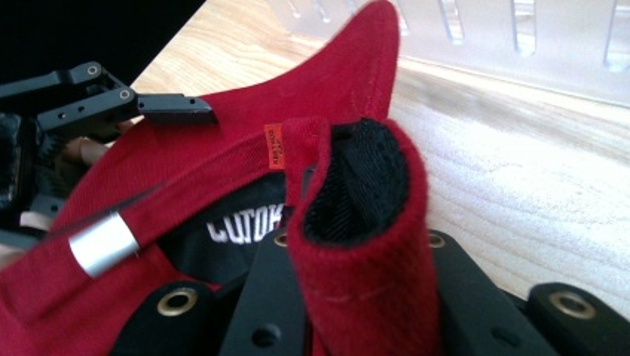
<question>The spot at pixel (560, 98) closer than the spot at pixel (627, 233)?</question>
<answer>no</answer>
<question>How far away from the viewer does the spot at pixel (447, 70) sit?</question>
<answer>221 mm</answer>
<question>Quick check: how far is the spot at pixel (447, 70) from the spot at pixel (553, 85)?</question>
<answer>63 mm</answer>
